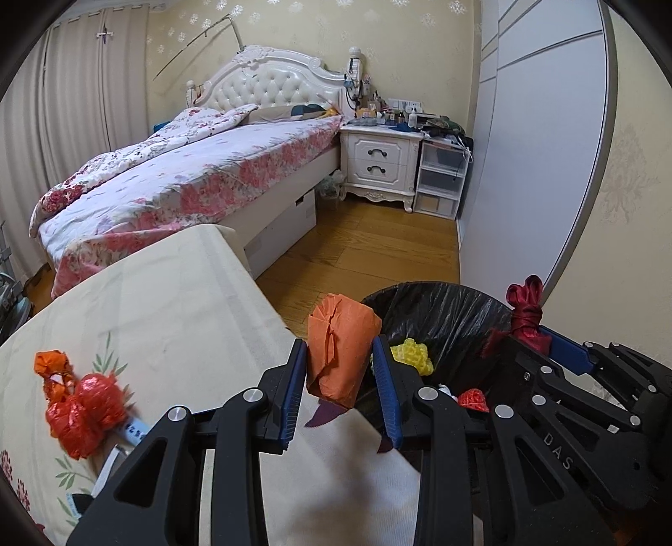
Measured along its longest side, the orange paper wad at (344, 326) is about 5.0cm.
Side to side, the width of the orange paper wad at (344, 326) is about 3.0cm.
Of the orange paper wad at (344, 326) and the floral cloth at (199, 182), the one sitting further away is the floral cloth.
